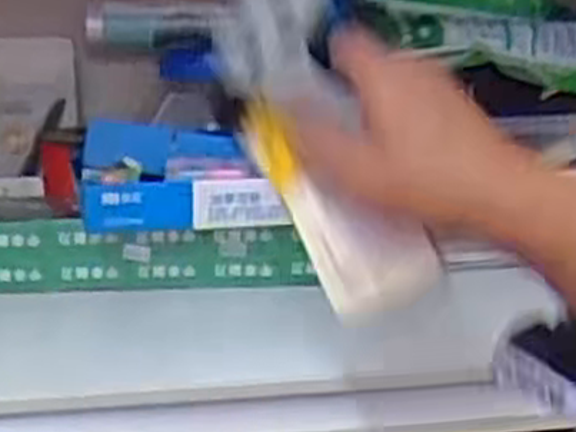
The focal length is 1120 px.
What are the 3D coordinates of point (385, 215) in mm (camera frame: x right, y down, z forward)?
(45, 0, 512)

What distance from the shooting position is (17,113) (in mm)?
1091

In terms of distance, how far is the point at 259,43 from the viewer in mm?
565

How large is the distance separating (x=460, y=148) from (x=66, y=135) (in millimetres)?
644

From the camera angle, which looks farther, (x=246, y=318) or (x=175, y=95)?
(x=175, y=95)

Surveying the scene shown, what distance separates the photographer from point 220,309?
903mm

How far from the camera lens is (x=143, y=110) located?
112.3 centimetres

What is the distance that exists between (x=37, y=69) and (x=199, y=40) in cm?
16.4

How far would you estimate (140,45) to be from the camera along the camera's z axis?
108.9cm

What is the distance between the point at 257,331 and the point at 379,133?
0.397 meters

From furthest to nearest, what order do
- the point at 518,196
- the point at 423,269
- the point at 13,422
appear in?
the point at 13,422 > the point at 423,269 > the point at 518,196

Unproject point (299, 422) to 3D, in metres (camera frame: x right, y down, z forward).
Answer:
(0.008, 0.139, 0.748)

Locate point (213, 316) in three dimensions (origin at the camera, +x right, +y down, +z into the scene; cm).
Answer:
(-6.0, 8.1, 89.6)

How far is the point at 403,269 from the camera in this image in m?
0.515

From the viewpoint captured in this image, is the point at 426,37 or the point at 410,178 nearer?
the point at 410,178

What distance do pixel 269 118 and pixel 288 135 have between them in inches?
0.54

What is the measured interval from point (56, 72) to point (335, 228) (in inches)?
24.14

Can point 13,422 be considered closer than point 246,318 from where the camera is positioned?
Yes

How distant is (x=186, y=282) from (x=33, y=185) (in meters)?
0.220

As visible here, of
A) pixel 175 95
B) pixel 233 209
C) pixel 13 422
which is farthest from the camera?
pixel 175 95

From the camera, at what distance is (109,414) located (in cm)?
72.5

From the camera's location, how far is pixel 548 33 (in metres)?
0.984

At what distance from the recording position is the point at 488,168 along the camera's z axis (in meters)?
0.470
